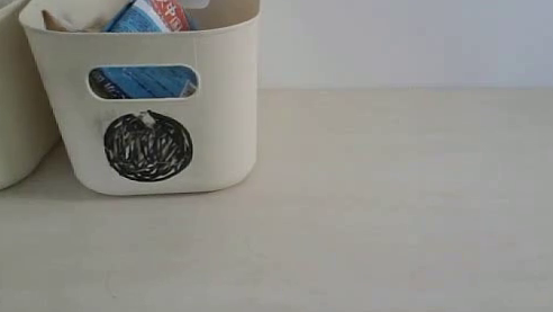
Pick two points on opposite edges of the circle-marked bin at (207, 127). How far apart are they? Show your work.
Physical size ≈ 15.7 cm
Opposite edges: (43, 79), (256, 79)
Apparent size = 256 − 43 = 213 px
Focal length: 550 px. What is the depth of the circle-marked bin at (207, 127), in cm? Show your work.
Distance = focal length × physical size / apparent size = 550 × 15.7 / 213 = 40.5 cm
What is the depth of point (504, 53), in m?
0.640
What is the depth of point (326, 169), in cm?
51.6
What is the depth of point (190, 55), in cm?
39.3
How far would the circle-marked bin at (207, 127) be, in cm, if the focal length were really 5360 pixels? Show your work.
Distance = focal length × physical size / apparent size = 5360 × 15.7 / 213 = 395.1 cm
